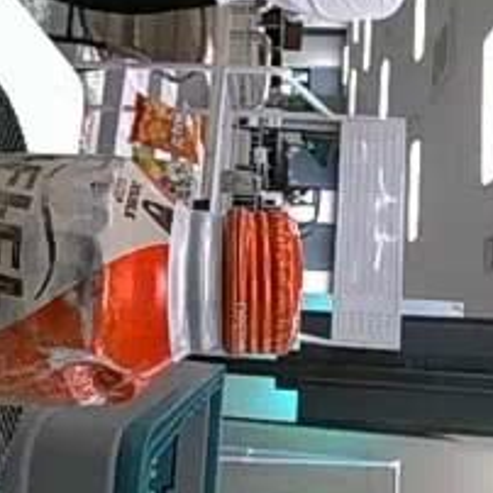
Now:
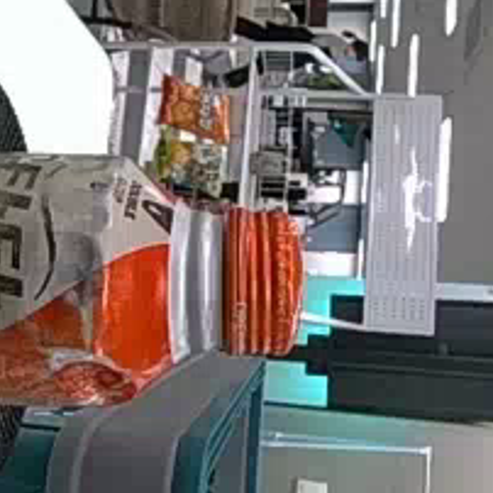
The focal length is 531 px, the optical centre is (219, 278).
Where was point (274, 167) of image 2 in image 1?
[245, 185]
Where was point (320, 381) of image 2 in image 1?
[290, 396]
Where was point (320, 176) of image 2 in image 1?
[295, 196]
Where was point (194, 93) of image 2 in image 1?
[166, 113]
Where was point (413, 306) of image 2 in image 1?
[380, 321]
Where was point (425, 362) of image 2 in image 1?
[393, 376]
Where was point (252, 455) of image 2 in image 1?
[212, 454]
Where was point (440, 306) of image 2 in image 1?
[405, 321]
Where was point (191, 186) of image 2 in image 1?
hidden
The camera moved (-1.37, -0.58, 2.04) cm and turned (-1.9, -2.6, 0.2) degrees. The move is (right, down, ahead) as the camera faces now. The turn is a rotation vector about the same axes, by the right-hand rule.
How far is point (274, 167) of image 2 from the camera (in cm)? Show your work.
In image 1: (245, 185)
Lens distortion: small
With the camera's turn undone = (245, 185) rotated by (1.9, 2.6, -0.2) degrees = (269, 166)
Disparity in x = 269 - 274 = -5 px, too small to triangulate
Depth by eye ~ 147.7 cm
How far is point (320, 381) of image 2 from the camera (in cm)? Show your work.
In image 1: (290, 396)
Lens distortion: small
With the camera's turn undone = (290, 396) rotated by (1.9, 2.6, -0.2) degrees = (315, 378)
Disparity in x = 315 - 320 = -5 px, too small to triangulate
Depth by eye ~ 222.9 cm
